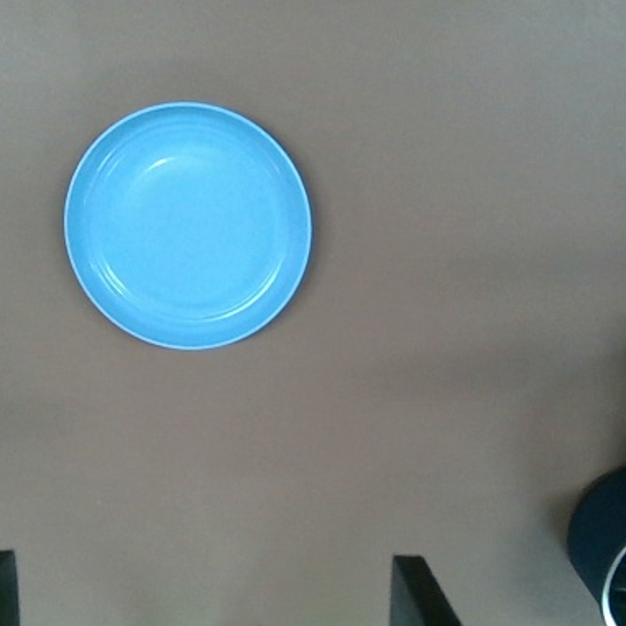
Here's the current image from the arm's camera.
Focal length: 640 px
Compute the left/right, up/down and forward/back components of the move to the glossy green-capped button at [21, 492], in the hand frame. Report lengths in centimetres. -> No glossy green-capped button in view.
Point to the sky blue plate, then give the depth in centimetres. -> [186, 227], 52.4 centimetres
